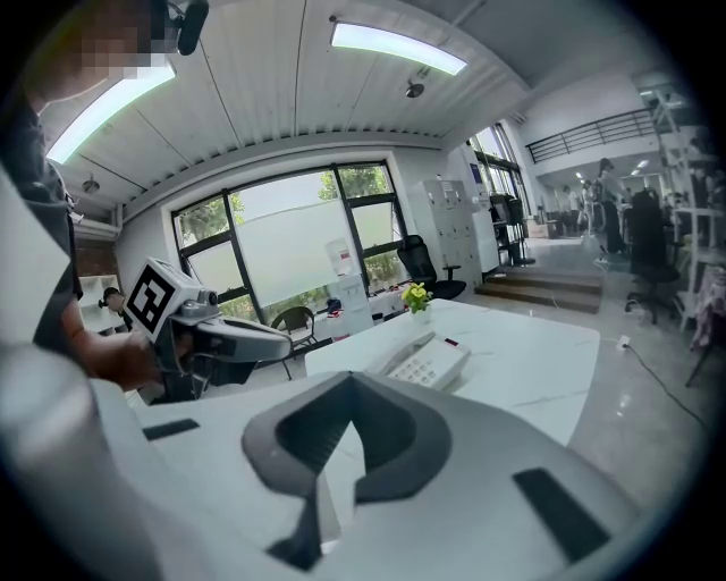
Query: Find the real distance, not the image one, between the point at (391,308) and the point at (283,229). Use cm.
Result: 194.3
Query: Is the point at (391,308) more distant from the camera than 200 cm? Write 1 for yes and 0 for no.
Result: 1
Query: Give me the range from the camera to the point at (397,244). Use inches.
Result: 113.6
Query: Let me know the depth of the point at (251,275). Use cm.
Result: 222.8
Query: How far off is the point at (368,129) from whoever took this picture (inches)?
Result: 82.1
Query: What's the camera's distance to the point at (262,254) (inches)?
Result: 88.8
